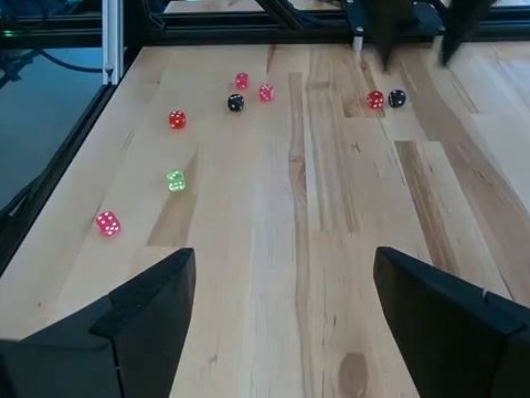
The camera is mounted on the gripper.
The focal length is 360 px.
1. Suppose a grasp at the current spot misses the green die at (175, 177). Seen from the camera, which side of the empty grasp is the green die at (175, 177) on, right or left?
Left.
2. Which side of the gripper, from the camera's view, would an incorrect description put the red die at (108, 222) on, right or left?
Right.
